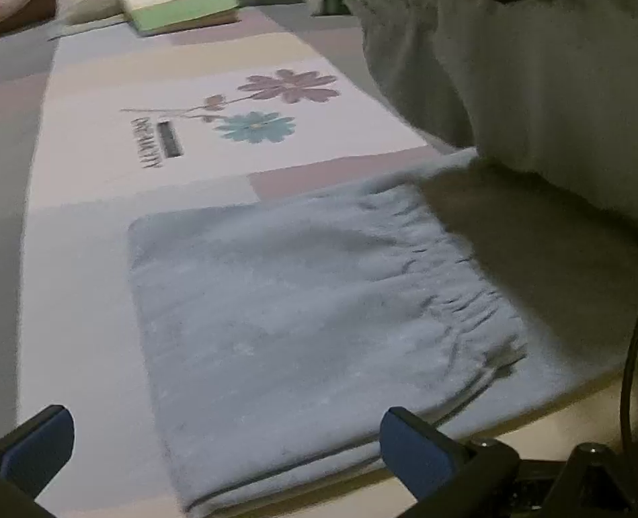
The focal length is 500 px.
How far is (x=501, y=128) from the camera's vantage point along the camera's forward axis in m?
0.30

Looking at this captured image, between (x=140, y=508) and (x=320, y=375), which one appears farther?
(x=320, y=375)

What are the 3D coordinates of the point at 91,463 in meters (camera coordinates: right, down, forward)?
(-0.104, 0.096, 0.202)

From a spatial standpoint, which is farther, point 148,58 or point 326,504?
point 148,58

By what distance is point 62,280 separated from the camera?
28.6cm

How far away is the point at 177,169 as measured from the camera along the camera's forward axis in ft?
1.29

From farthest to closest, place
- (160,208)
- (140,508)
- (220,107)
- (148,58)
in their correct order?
(148,58) > (220,107) > (160,208) > (140,508)

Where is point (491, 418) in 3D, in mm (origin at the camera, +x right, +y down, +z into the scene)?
(90, 77, 233)

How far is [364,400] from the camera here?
0.741 ft

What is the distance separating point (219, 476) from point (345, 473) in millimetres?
54

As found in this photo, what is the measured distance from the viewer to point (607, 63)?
19.2 centimetres

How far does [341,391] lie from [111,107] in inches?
16.11

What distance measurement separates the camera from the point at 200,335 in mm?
255

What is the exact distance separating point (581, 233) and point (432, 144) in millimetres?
163

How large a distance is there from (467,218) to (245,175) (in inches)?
6.85

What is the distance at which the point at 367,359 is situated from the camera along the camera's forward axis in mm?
244

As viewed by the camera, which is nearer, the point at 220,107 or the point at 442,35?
the point at 442,35

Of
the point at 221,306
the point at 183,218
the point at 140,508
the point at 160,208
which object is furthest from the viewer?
the point at 160,208

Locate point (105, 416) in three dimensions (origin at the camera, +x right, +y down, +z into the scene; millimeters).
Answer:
(-104, 78, 222)

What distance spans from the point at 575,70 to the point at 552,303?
0.479 ft

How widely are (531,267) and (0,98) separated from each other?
613 mm

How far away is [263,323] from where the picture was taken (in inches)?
10.22

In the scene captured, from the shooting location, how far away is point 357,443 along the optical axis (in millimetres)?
209
